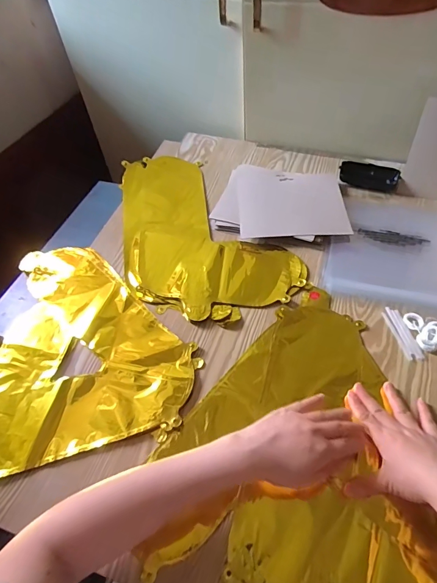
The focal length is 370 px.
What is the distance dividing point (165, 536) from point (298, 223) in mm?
509

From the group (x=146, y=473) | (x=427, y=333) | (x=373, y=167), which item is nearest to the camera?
(x=146, y=473)

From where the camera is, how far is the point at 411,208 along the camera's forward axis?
2.248 ft

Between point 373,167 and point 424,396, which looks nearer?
point 424,396

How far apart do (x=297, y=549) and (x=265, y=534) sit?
3.5cm

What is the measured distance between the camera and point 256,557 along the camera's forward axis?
0.385 metres

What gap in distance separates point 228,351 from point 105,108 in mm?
912

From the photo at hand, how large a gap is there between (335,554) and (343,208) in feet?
1.729

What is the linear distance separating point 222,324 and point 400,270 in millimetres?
306

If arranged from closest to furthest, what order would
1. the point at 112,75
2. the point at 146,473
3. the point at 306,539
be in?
the point at 146,473 → the point at 306,539 → the point at 112,75

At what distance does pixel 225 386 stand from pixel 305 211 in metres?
0.362

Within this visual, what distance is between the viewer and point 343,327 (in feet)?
1.760

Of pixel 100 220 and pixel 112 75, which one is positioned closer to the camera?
pixel 100 220

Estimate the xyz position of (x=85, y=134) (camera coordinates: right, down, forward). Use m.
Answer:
(-0.424, -0.498, 1.174)

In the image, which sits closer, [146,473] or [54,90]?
[146,473]

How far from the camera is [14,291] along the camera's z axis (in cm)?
65.8

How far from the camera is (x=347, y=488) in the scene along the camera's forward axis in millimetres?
419

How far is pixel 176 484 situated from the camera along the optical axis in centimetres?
35.2

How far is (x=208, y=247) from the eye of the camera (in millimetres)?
657

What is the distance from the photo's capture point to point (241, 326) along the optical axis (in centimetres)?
55.8

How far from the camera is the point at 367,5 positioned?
0.608 meters

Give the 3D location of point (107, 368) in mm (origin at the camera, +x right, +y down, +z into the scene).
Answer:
(-157, 108, 522)

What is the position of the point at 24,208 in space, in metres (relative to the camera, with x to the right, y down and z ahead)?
(-0.523, -0.223, 0.997)
